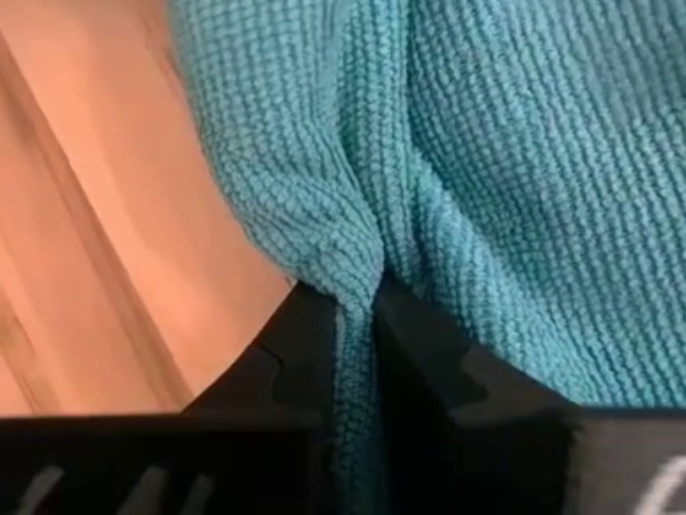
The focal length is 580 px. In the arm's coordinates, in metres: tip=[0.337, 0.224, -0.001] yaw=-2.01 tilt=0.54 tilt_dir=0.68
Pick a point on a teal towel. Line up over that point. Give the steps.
Teal towel: pixel (352, 253)
Spot straight below the gripper: (360, 288)
Error right in the picture ≈ 0.004 m
Error up in the picture ≈ 0.011 m
Picture right, in the arm's axes = (cos(yaw), sin(yaw)) = (cos(-2.01), sin(-2.01)) = (-0.425, -0.905)
Picture up, in the arm's axes = (-sin(yaw), cos(yaw)) = (0.905, -0.425)
Move = error right · picture right + error up · picture up = 0.004 · (-0.425, -0.905) + 0.011 · (0.905, -0.425) = (0.008, -0.008) m
Target = tip + move = (0.337, 0.224) + (0.008, -0.008) = (0.345, 0.216) m
Distance to move = √(0.008² + (-0.008)²) = 0.011 m
Already lined up (within 0.02 m)? 0.011 < 0.02, so yes
